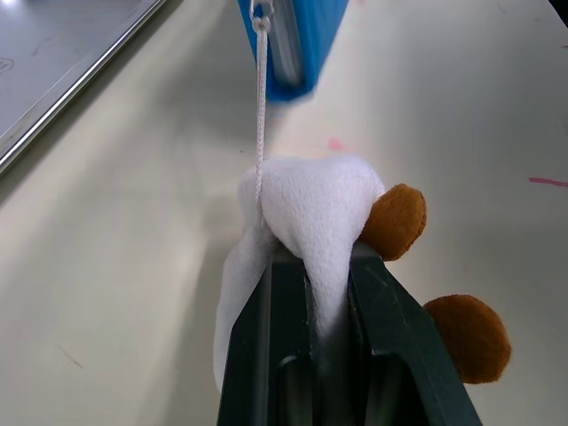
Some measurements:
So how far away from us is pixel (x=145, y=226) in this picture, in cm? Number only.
14.1
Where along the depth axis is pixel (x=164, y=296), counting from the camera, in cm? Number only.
12.3
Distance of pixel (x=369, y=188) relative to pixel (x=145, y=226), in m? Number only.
0.094
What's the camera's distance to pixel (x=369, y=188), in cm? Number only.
8.9
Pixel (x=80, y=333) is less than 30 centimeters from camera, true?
Yes
